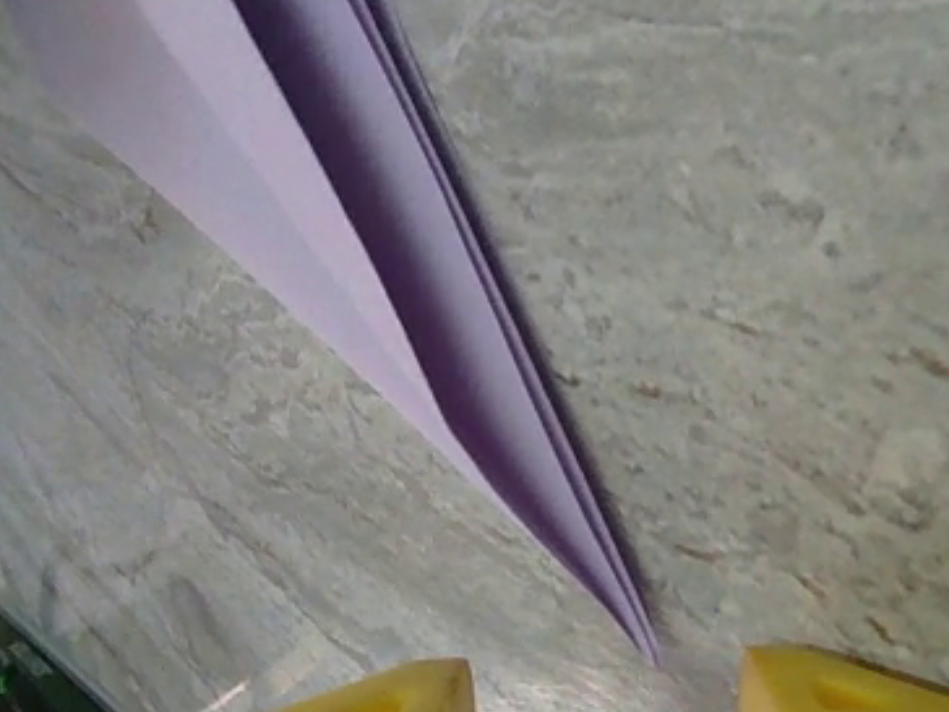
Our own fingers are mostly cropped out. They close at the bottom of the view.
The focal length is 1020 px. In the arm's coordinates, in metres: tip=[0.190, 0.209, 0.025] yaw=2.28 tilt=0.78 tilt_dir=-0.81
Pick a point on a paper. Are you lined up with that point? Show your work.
Paper: pixel (196, 14)
Where the gripper would land if it went straight down: (699, 628)
Gap right in the picture ≈ -0.075 m
Gap up in the picture ≈ 0.052 m
Picture right, in the arm's axes = (cos(yaw), sin(yaw)) = (cos(2.28), sin(2.28)) = (-0.651, 0.759)
Picture up, in the arm's axes = (-sin(yaw), cos(yaw)) = (-0.759, -0.651)
Move = gap right * picture right + gap up * picture up = -0.075 * (-0.651, 0.759) + 0.052 * (-0.759, -0.651) = (0.009, -0.091) m
New position = tip + move = (0.190, 0.209) + (0.009, -0.091) = (0.199, 0.118) m
Length of the move = sqrt(0.009^2 + (-0.091)^2) = 0.091 m
Lined up (within 0.02 m)? 0.091 >= 0.02, so no
